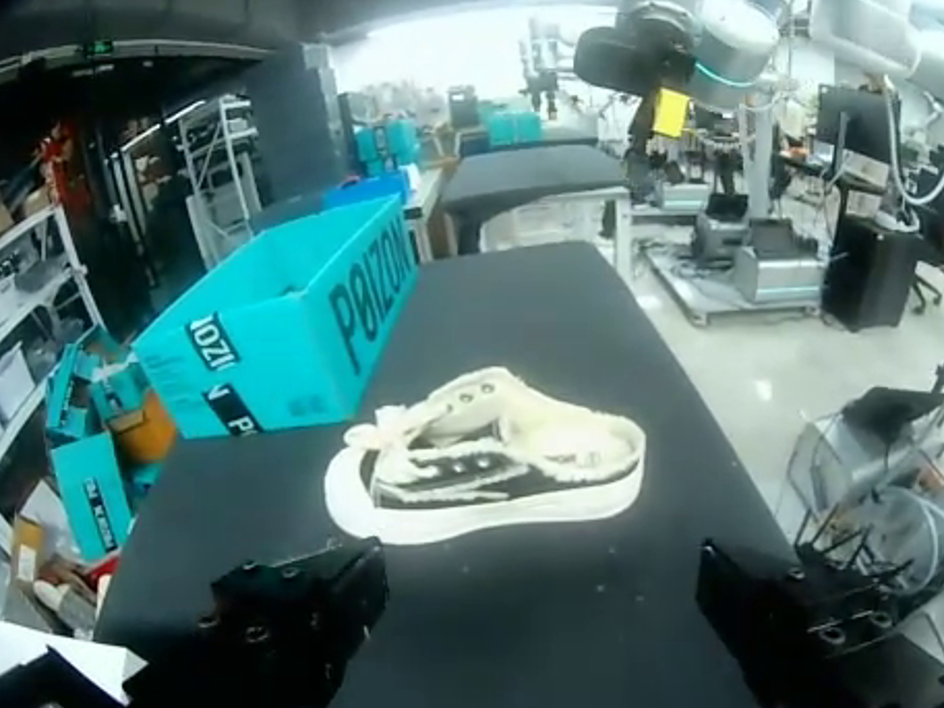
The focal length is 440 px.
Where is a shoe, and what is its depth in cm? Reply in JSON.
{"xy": [489, 454], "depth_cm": 30.0}
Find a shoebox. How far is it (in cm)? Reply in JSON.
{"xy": [272, 344], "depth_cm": 37.6}
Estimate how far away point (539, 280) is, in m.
0.74
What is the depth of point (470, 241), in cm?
130.5
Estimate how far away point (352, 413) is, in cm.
46.6
